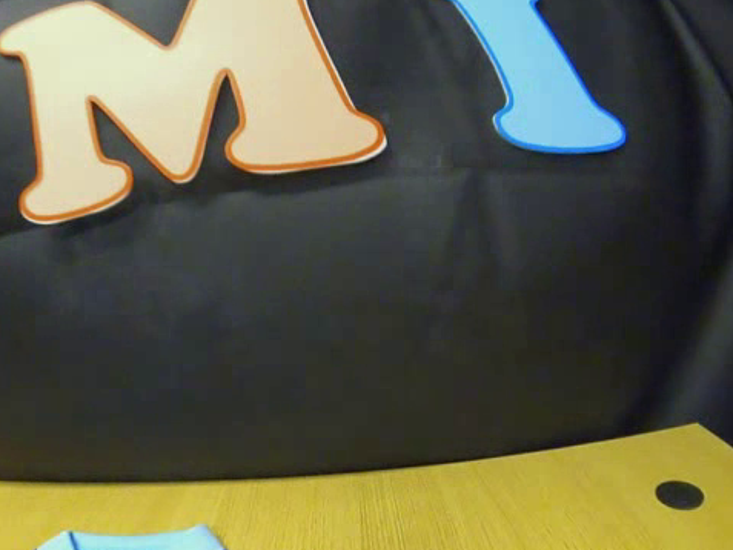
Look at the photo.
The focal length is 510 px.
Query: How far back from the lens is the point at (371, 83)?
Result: Looking through the camera, the point at (371, 83) is about 46.8 cm away.
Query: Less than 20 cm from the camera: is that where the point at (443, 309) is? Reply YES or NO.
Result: NO
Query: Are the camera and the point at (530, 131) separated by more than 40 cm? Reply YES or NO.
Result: YES
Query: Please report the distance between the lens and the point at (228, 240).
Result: The camera is separated from the point at (228, 240) by 44.6 cm.
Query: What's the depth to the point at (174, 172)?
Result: The depth of the point at (174, 172) is 43.4 cm.
